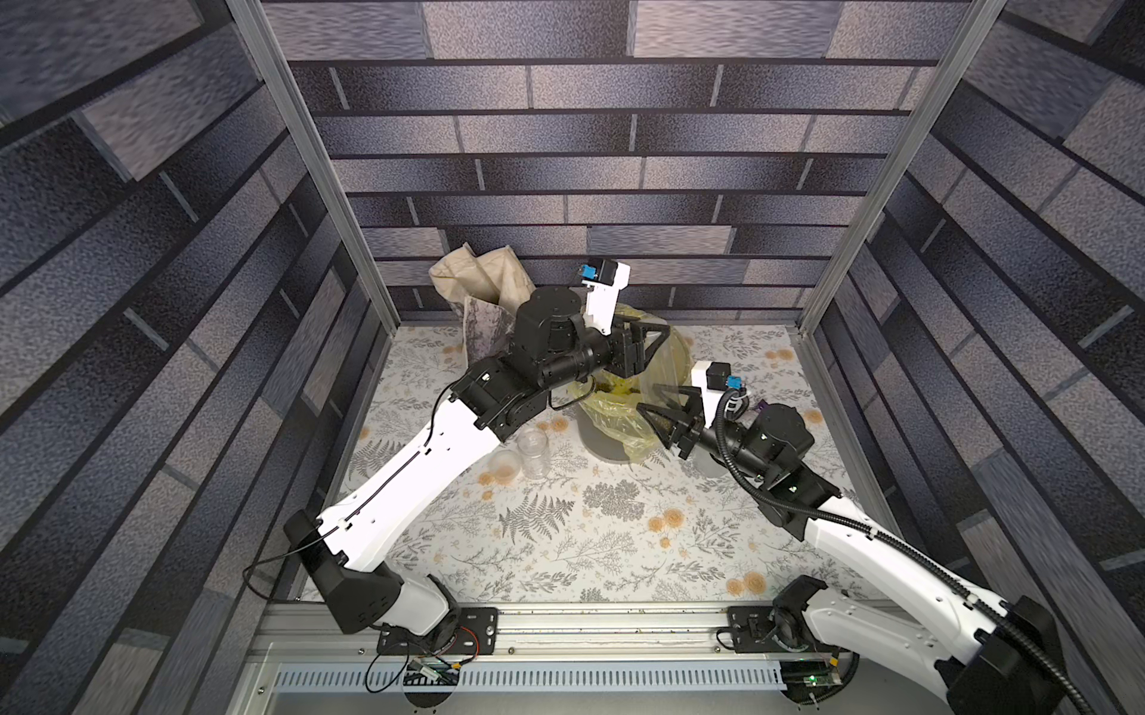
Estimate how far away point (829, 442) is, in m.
0.996
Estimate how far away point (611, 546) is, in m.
0.850
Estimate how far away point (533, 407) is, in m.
0.474
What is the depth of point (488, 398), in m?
0.455
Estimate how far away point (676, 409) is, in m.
0.698
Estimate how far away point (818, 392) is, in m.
1.106
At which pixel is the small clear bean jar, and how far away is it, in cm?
(537, 462), 93.9 cm
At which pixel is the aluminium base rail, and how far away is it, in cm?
(797, 621), 65.5 cm
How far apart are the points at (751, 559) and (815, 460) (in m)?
0.288
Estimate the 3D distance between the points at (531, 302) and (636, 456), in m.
0.374
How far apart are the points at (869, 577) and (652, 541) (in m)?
0.417
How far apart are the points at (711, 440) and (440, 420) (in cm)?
38.1
